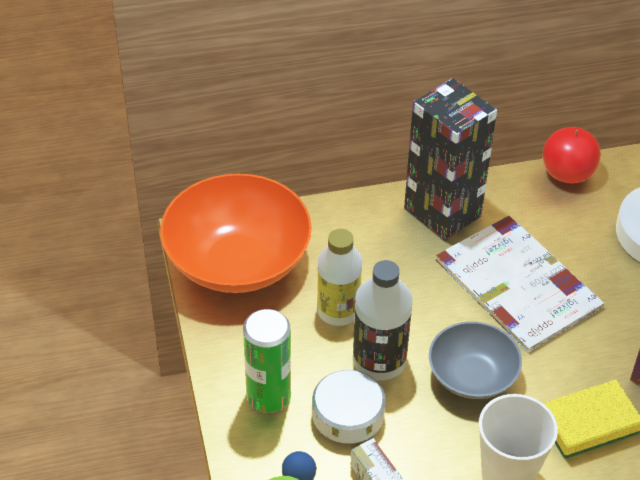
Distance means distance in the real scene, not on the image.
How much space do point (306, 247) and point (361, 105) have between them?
1.632 feet

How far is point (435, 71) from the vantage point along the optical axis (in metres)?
2.083

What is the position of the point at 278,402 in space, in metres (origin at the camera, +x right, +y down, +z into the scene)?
(-0.048, 0.188, 1.554)

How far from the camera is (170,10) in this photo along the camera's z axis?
1882 mm

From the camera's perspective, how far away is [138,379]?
98.23 inches

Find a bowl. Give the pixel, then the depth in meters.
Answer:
[475, 359], 1.620 meters

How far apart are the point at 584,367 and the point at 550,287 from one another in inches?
4.76

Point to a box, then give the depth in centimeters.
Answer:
[449,158], 164.7 centimeters

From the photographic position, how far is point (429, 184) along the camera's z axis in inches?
67.40

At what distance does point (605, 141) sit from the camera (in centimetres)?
229.4

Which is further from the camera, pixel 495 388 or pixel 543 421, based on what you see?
pixel 495 388

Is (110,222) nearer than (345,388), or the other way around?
(345,388)

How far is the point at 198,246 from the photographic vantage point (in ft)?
5.683

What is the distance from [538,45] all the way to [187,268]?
732mm

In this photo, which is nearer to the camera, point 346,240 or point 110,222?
point 346,240

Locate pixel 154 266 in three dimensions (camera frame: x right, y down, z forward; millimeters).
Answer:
(-280, 45, 2269)

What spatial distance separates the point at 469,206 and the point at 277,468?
447mm

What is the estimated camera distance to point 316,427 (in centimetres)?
155.1

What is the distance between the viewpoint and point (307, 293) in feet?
5.549
